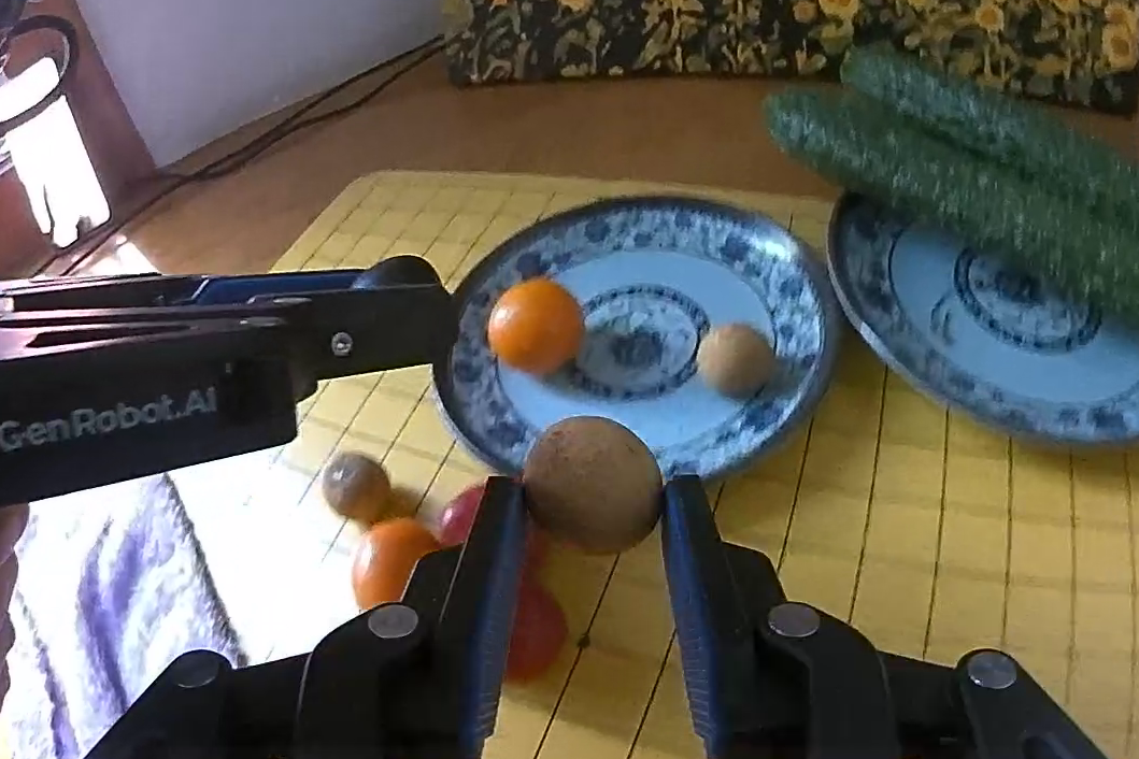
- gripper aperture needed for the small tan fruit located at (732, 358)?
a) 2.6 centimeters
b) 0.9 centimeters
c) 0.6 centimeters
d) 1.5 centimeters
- a
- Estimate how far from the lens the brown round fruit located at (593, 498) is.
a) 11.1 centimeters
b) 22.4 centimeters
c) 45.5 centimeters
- a
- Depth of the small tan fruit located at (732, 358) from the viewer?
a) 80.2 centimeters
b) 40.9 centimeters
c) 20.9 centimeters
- c
